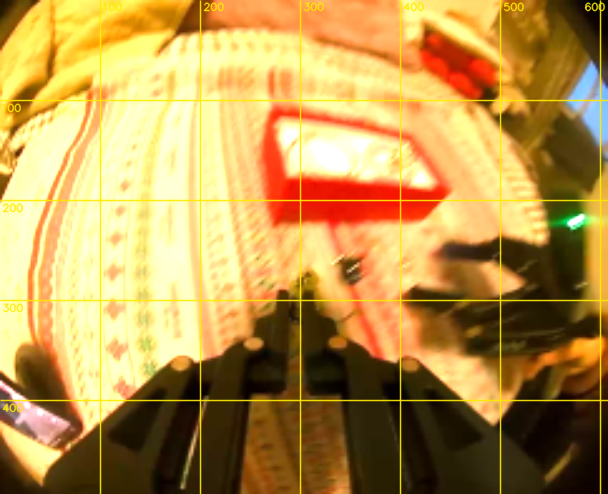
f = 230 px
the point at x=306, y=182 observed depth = 15.1 centimeters
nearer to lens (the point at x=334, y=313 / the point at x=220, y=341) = the point at x=220, y=341
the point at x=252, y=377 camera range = 6.7 centimeters
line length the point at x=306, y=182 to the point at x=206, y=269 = 9.2 centimeters
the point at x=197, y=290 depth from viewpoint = 14.9 centimeters
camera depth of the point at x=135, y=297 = 13.2 centimeters
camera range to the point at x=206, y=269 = 15.7 centimeters
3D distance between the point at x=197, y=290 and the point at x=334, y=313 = 10.0 centimeters
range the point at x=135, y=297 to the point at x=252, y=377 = 11.7 centimeters
